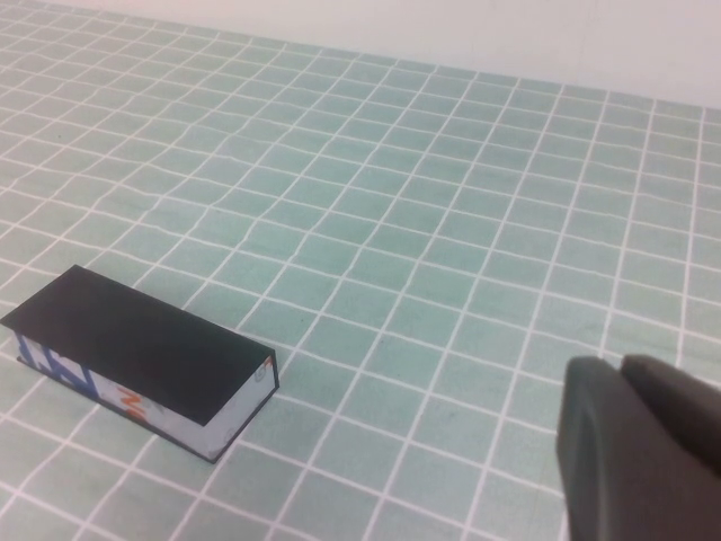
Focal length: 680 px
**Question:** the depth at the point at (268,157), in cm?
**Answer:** 65.6

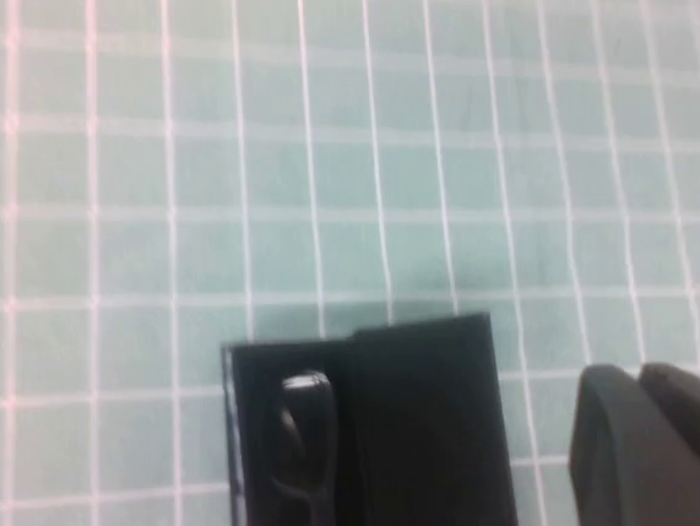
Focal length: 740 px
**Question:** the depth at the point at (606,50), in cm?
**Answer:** 51.8

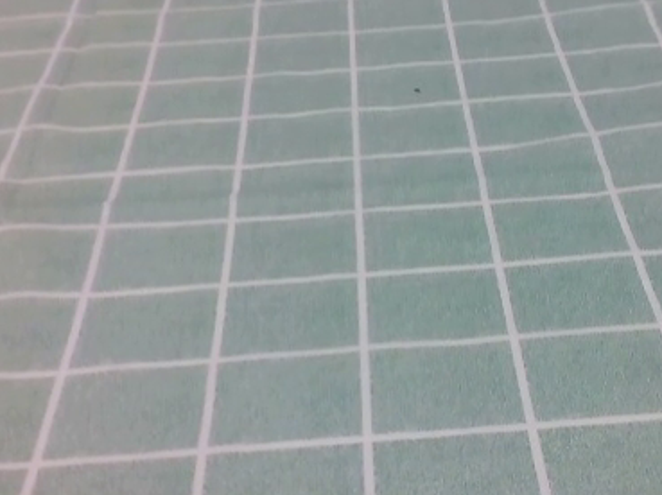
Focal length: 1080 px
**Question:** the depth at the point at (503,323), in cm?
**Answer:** 33.4

